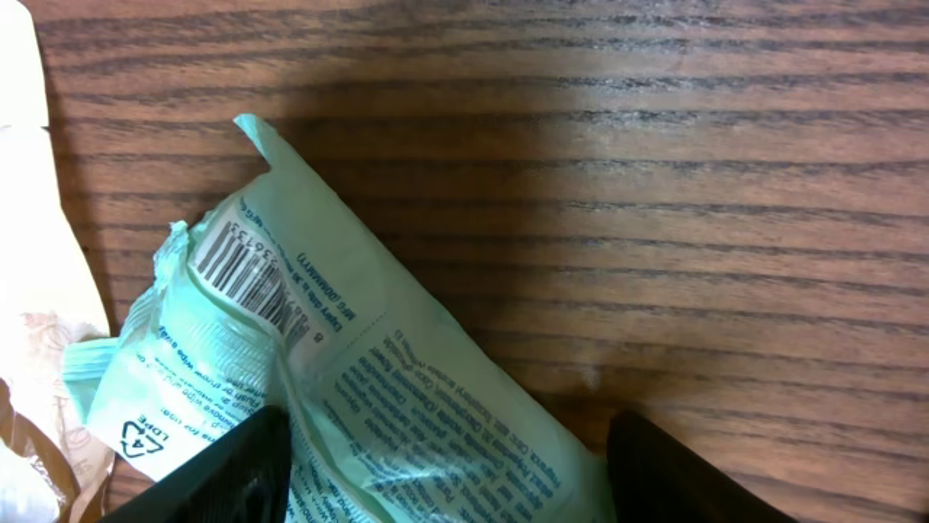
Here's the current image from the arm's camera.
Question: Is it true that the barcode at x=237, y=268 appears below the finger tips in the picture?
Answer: no

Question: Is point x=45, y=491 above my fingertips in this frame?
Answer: no

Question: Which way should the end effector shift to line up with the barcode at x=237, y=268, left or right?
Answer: left

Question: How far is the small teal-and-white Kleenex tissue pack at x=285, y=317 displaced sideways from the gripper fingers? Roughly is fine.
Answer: left 0.03 metres

